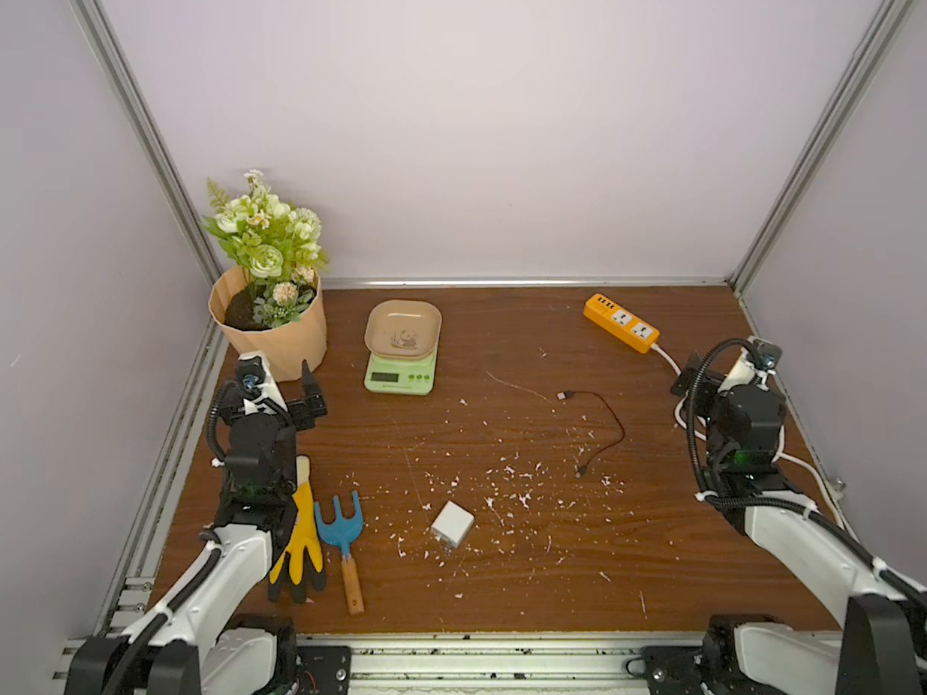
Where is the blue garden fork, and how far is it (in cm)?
(340, 528), 87.2 cm
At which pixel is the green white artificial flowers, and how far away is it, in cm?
(278, 254), 91.4 cm
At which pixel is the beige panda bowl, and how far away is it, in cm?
(395, 329), 110.3 cm
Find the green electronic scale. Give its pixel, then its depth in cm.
(386, 375), 106.3 cm
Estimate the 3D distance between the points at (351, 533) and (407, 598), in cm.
13.3
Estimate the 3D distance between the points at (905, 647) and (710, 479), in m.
0.262
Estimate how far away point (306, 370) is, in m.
0.786
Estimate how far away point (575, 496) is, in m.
0.923
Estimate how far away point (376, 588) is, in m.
0.828
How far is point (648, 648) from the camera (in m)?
0.768
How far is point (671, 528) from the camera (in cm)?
88.2
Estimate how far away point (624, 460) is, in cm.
97.0
